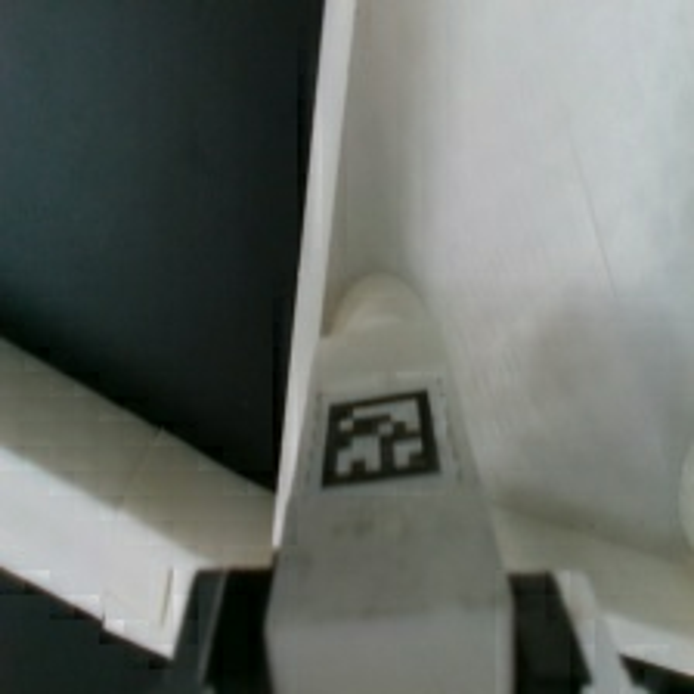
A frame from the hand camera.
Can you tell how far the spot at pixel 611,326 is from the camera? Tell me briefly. Roughly 0.144 metres.
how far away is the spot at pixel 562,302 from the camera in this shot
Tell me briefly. It's roughly 0.143 metres from the lens.
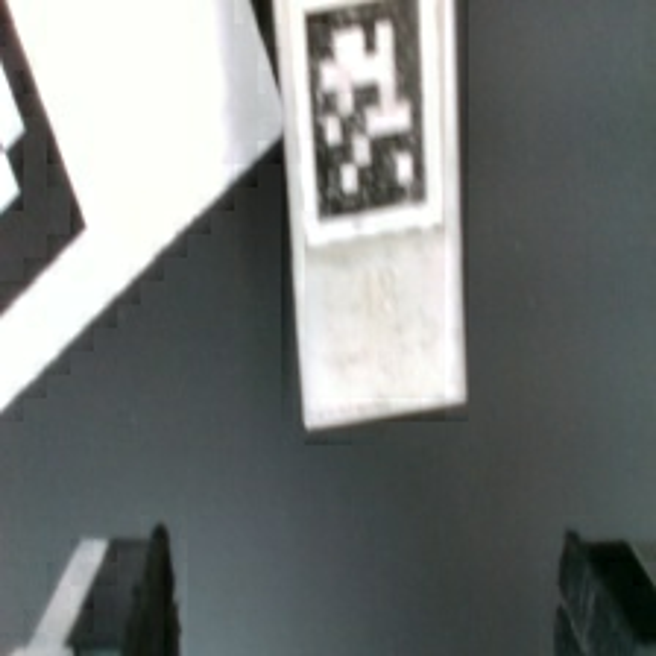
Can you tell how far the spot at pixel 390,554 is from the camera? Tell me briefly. Roughly 0.120 metres.
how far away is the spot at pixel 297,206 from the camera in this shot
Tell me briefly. It's roughly 0.080 metres from the lens.
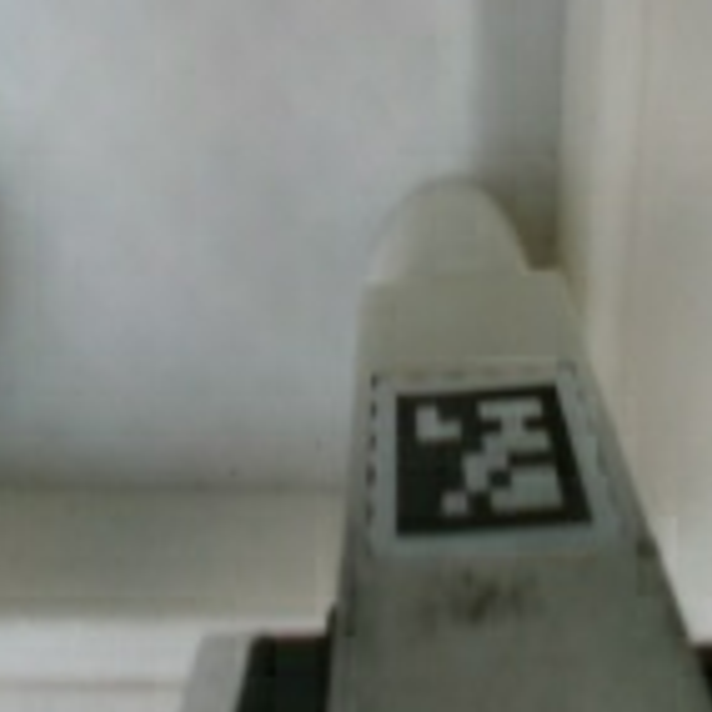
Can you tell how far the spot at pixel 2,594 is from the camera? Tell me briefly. Roughly 0.139 metres.
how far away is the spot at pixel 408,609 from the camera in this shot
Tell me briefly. It's roughly 0.066 metres from the lens.
